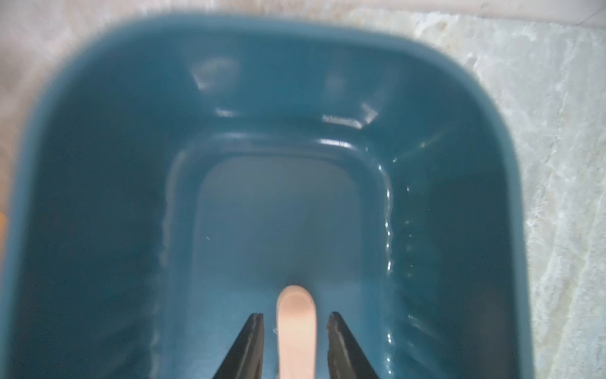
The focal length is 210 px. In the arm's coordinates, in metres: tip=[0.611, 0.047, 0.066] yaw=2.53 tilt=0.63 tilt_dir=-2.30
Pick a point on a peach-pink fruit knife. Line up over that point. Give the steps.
Peach-pink fruit knife: pixel (297, 327)
Spot straight below the gripper: (292, 305)
Error right in the image ≈ 0.003 m
Error up in the image ≈ -0.010 m
Image right, in the arm's axes = (cos(yaw), sin(yaw)) = (cos(2.53), sin(2.53)) = (-0.819, 0.574)
Image up, in the arm's axes = (-sin(yaw), cos(yaw)) = (-0.574, -0.819)
Move = error right × image right + error up × image up = 0.003 × (-0.819, 0.574) + (-0.010) × (-0.574, -0.819) = (0.003, 0.010) m
Target = tip + move = (0.611, 0.047) + (0.003, 0.010) = (0.614, 0.057) m
Distance to move = √(0.003² + 0.010²) = 0.010 m
Lined up already (within 0.02 m)? 0.010 < 0.02, so yes
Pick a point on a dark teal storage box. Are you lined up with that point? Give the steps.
Dark teal storage box: pixel (98, 196)
Spot straight below the gripper: (292, 305)
Error right in the image ≈ -0.081 m
Error up in the image ≈ 0.049 m
Image right, in the arm's axes = (cos(yaw), sin(yaw)) = (cos(2.53), sin(2.53)) = (-0.819, 0.574)
Image up, in the arm's axes = (-sin(yaw), cos(yaw)) = (-0.574, -0.819)
Move = error right × image right + error up × image up = -0.081 × (-0.819, 0.574) + 0.049 × (-0.574, -0.819) = (0.038, -0.087) m
Target = tip + move = (0.611, 0.047) + (0.038, -0.087) = (0.649, -0.040) m
Distance to move = √(0.038² + (-0.087)²) = 0.095 m
Lined up (within 0.02 m)? 0.095 ≥ 0.02, so no
